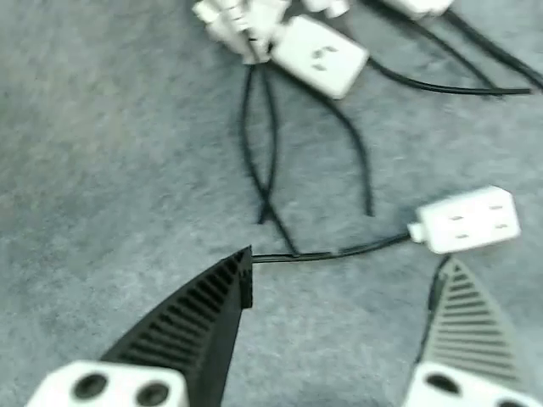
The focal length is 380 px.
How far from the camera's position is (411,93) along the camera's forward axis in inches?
9.27

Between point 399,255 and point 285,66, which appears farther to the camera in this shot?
point 399,255

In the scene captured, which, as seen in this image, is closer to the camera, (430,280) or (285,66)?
(285,66)

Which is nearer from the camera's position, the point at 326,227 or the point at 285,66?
the point at 285,66

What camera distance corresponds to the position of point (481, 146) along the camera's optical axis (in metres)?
0.235

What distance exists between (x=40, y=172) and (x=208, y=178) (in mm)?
128

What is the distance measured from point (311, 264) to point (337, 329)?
0.164 ft

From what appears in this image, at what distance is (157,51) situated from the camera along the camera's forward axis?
0.841 feet

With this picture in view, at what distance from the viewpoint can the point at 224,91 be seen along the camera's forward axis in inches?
9.96

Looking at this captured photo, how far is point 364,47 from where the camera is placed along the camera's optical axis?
9.32 inches

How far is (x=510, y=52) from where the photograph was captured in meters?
0.224

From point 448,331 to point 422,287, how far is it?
179 mm

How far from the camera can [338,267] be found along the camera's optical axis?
26.0cm

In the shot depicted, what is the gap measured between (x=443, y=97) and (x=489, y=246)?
9.8 centimetres

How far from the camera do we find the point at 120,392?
6.8 centimetres

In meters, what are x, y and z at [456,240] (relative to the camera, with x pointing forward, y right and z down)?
(0.228, 0.110, 0.021)

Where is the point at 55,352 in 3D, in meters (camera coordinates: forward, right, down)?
(0.307, -0.172, 0.118)

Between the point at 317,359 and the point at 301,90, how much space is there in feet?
0.612

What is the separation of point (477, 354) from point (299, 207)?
7.11 inches

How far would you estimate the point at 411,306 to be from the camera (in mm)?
257

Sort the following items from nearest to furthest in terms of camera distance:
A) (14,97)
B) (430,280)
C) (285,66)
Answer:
(285,66)
(430,280)
(14,97)

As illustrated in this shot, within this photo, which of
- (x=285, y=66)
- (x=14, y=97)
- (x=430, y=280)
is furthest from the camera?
(x=14, y=97)

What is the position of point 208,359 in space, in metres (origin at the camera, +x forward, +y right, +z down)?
(0.084, -0.014, 0.034)
